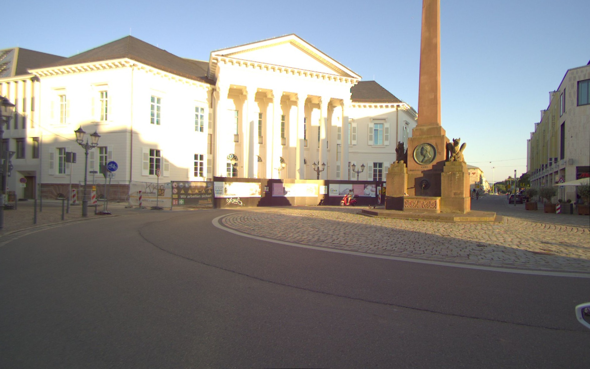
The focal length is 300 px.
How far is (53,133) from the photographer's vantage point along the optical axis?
31399 millimetres

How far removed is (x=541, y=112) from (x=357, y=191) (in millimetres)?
34727

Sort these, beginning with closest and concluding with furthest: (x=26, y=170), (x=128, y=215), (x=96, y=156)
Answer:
(x=128, y=215) < (x=96, y=156) < (x=26, y=170)

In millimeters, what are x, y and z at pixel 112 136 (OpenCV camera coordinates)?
(-17899, -4683, 29341)

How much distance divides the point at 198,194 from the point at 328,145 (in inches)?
848

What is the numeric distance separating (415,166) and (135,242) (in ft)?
42.4

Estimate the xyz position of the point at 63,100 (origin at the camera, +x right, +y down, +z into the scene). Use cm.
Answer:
(-2449, -870, 3164)

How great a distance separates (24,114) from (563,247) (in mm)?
45735

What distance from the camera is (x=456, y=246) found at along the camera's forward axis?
7.35 meters

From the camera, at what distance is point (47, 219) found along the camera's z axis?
1348cm

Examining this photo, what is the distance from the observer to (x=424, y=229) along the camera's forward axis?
32.4 feet

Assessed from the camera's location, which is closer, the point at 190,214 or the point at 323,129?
the point at 190,214

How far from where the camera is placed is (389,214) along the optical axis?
45.3 feet

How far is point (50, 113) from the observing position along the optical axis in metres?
31.4

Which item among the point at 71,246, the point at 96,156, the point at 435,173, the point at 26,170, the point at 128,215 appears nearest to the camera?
the point at 71,246

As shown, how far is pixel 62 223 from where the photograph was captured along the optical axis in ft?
40.4

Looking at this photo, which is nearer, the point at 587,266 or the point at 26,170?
the point at 587,266

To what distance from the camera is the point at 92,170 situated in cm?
2751

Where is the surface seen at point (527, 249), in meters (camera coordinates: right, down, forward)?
(5.42, 1.41, 7.13)

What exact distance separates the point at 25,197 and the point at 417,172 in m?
36.7

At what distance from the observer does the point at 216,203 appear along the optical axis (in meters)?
24.9

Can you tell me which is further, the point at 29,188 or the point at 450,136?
the point at 29,188

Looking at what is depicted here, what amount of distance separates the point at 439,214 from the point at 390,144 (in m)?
30.9
